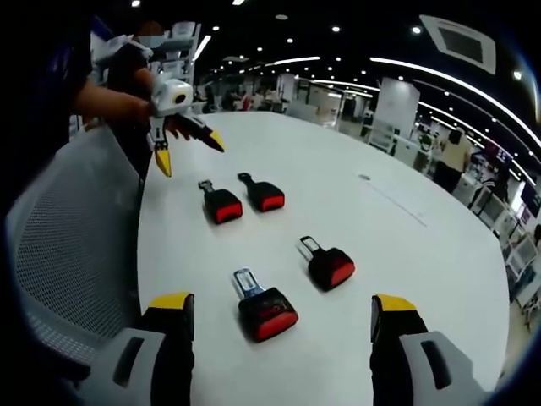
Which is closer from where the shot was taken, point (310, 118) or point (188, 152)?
point (188, 152)

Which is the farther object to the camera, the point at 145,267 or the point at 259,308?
the point at 145,267

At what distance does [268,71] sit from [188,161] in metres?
6.46

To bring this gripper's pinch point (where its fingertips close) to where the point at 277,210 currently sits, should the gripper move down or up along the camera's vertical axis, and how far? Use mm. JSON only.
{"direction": "up", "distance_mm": 61}

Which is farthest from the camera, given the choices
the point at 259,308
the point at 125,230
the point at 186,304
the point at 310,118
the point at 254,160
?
the point at 310,118

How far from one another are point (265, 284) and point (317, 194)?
256 mm

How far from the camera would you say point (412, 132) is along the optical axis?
3.41 meters

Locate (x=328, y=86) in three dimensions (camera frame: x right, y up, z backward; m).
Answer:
(1.665, 3.988, -4.646)

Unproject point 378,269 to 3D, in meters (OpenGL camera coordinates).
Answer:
(0.161, -0.094, -0.242)

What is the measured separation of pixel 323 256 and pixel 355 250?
86 millimetres

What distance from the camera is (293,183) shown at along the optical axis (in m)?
0.43

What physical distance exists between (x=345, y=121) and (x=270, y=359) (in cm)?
571.2

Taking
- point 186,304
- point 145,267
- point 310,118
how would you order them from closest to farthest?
point 186,304 → point 145,267 → point 310,118

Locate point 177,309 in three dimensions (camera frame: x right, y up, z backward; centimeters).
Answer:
(-5.5, -5.5, -7.8)

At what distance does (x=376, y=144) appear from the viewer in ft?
8.24

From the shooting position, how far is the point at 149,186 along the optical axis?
361 millimetres

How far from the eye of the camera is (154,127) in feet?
0.82

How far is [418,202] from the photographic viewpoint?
454mm

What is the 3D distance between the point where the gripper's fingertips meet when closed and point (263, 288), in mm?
88

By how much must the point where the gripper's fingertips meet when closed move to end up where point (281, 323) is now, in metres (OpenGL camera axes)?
(0.001, -0.048, -0.024)

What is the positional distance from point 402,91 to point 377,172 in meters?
5.14

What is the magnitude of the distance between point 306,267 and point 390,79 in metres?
5.88

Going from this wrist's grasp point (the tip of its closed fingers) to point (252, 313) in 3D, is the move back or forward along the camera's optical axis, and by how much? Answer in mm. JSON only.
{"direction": "forward", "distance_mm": 27}

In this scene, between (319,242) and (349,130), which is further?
(349,130)

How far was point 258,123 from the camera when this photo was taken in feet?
3.55

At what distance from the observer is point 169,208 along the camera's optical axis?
30.6cm

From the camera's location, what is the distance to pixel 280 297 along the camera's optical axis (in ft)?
0.55
